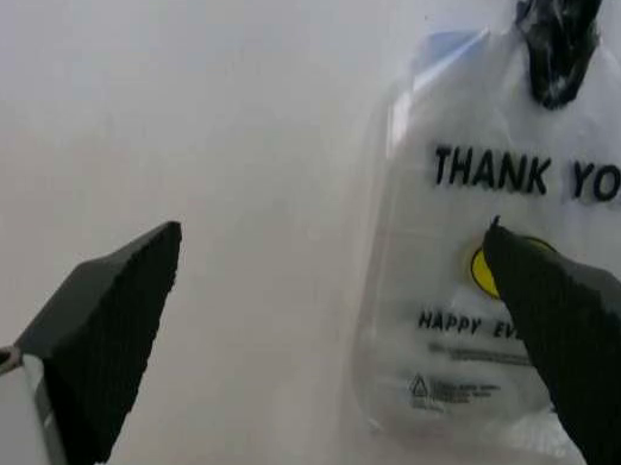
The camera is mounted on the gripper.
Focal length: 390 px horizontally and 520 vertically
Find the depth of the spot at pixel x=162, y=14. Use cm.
around 38.1 centimetres
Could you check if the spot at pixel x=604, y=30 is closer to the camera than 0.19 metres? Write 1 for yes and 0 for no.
0
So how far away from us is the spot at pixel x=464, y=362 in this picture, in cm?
around 45.7 centimetres
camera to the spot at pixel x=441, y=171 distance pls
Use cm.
around 41.7 centimetres
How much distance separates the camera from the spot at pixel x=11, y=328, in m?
around 0.452 metres
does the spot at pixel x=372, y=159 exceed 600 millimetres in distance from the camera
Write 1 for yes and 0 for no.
0
